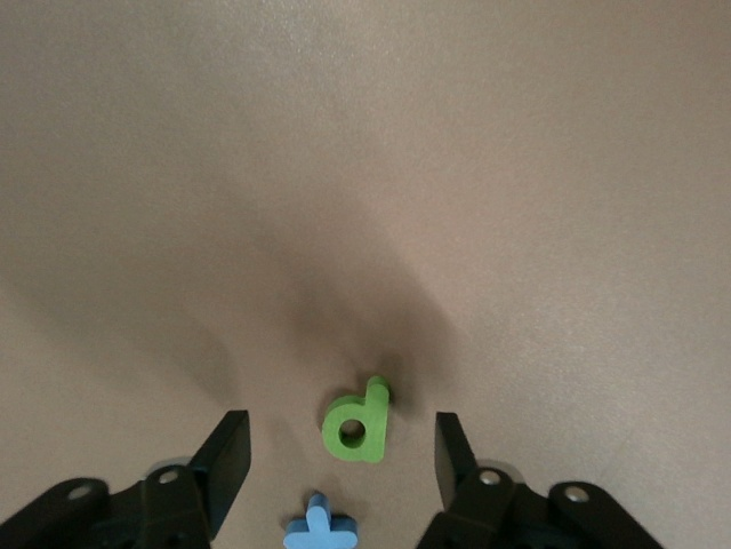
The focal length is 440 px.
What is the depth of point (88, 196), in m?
0.166
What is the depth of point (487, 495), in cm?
10.5
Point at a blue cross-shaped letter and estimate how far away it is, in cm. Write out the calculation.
Position in the image: (322, 525)
Edges: (290, 520), (354, 520)
Apparent span = 354 − 290 = 64 px
Real span ≈ 2.7 cm
Distance from the camera = focal length × real span / apparent span = 440 × 2.7 / 64 = 18.6 cm
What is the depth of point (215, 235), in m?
0.166
